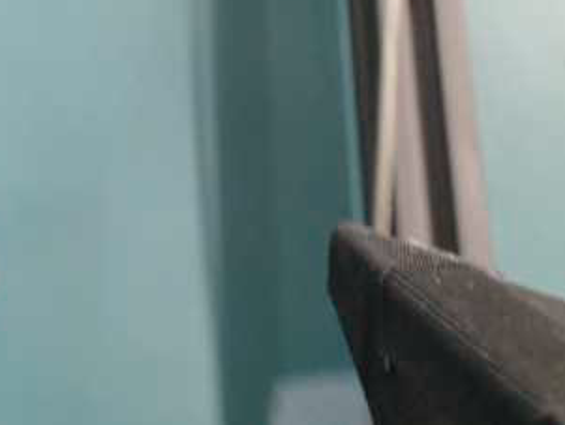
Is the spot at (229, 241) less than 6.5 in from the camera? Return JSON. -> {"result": false}
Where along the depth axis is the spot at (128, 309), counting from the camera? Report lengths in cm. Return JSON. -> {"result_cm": 25.2}
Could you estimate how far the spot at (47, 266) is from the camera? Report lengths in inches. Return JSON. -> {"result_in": 9.8}
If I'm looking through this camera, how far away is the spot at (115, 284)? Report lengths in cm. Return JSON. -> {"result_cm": 25.3}
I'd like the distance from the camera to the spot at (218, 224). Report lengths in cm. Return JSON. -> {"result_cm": 26.5}
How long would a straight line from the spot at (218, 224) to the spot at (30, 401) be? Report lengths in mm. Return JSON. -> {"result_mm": 58}
